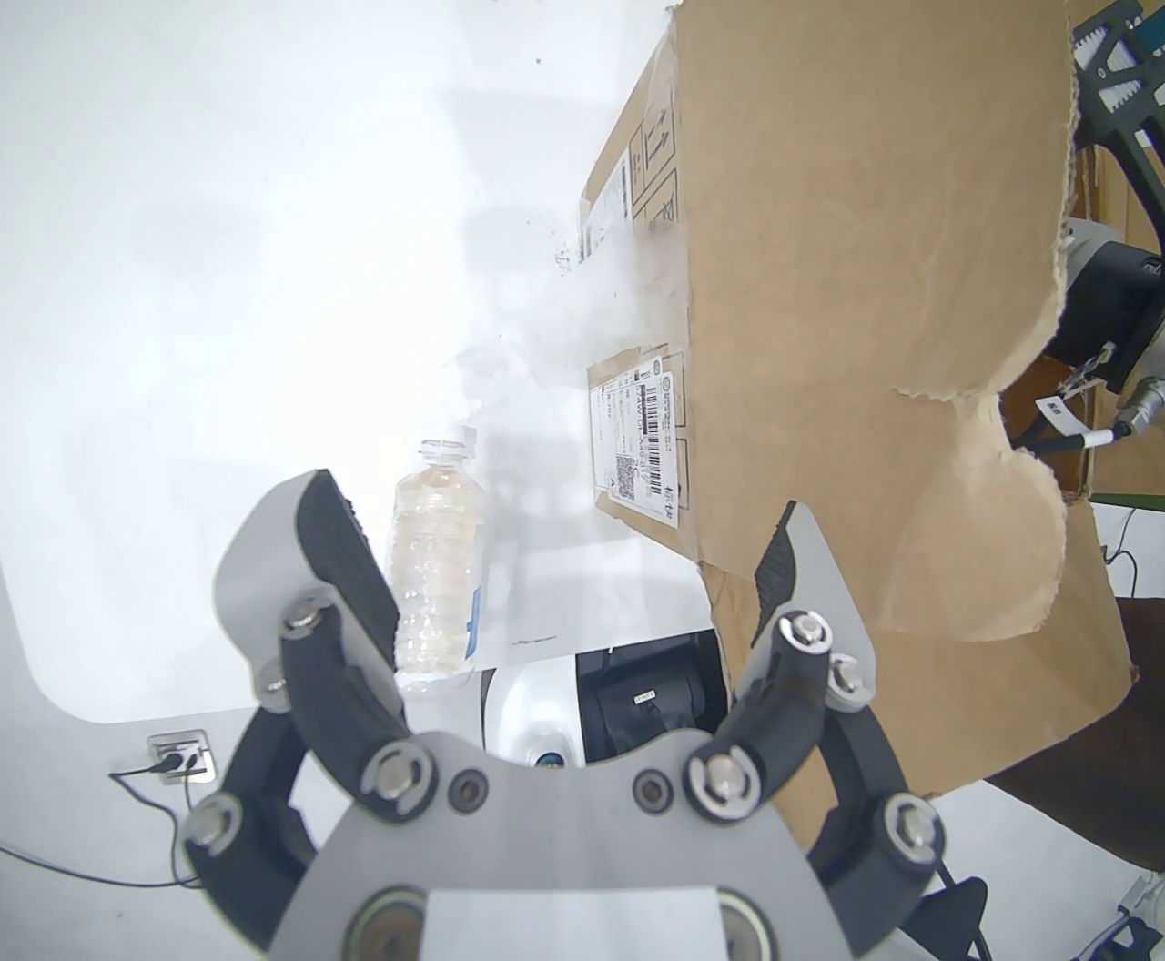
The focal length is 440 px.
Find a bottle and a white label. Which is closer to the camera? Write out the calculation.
Bottle: at (434, 565), depth: about 33.3 cm
White label: at (633, 409), depth: about 25.2 cm
Depths: 25.2 < 33.3
Closer: white label
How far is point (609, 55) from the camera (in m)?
0.373
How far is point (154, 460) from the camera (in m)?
0.325
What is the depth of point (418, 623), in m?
0.328
